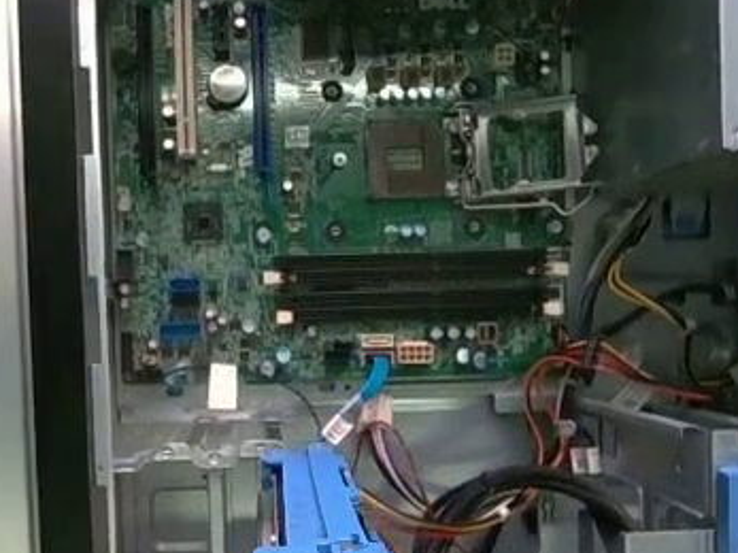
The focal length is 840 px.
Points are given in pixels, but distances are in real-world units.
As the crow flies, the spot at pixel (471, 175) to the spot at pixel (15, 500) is 31 centimetres.
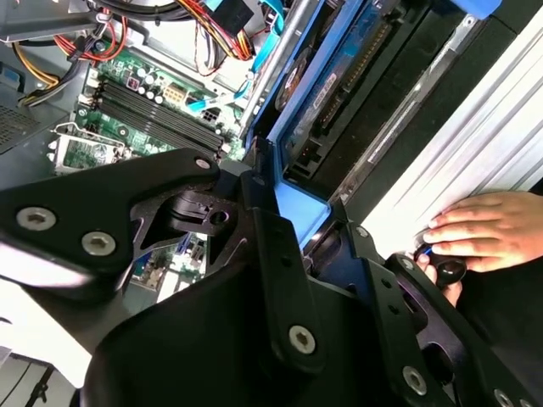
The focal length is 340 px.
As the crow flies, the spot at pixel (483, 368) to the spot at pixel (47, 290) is 10 centimetres.
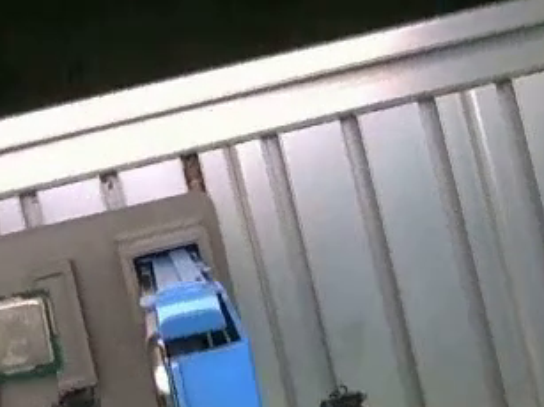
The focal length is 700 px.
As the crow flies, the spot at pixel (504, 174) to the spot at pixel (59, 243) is 22 centimetres.
